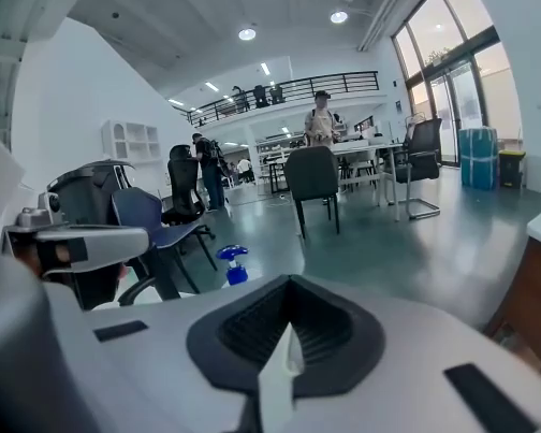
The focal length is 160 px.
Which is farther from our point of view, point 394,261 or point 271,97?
point 271,97

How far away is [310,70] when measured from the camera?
396.3 centimetres

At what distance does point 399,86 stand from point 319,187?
15.793 ft

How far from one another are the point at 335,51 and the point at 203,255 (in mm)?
6598

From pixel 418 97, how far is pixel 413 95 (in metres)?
0.179

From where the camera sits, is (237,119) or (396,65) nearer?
(396,65)

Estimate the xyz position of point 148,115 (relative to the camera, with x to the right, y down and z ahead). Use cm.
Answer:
(-213.9, -161.8, 212.2)

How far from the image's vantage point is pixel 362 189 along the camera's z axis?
239.1 cm

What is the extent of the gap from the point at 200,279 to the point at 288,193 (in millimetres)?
2402

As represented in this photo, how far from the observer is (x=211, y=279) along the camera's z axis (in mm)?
1193

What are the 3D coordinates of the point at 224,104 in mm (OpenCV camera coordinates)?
(-1769, -3983, 4999)

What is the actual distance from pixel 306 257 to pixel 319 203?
125.5 centimetres

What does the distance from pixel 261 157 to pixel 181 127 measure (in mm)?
2750

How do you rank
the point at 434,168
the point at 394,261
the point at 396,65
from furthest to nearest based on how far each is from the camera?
the point at 396,65 → the point at 434,168 → the point at 394,261

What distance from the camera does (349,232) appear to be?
134.5cm

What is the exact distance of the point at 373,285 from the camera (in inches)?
30.37

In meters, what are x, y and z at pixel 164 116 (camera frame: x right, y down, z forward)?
(-2.109, -1.837, 2.517)

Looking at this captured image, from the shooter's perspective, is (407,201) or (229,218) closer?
(407,201)

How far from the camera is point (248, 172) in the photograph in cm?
535.8

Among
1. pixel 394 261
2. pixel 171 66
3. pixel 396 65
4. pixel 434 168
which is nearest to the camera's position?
pixel 394 261

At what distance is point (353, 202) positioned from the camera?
77.90 inches

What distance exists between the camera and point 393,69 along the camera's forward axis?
8.650ft

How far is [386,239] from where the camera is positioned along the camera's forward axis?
1.082 meters
